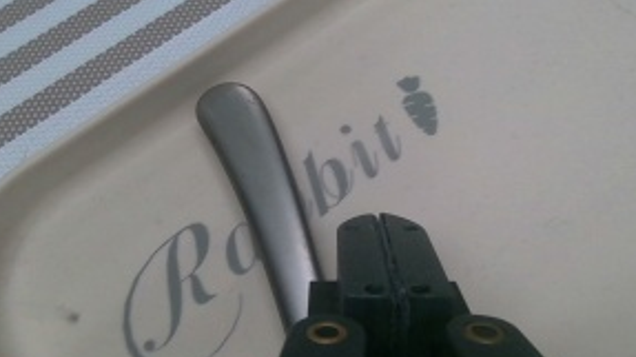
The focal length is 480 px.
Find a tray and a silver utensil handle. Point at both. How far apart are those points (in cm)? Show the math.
Tray: at (541, 107), depth ≈ 12.8 cm
Silver utensil handle: at (236, 120), depth ≈ 13.0 cm
Difference across the image ≈ 8.2 cm
Depth difference = 13.0 - 12.8 = 0.2 cm
Distance = √(difference across the image² + depth difference²) = √(8.2² + 0.2²) = 8.2 cm
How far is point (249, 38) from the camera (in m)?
0.139
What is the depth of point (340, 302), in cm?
7.8
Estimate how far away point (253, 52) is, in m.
0.140
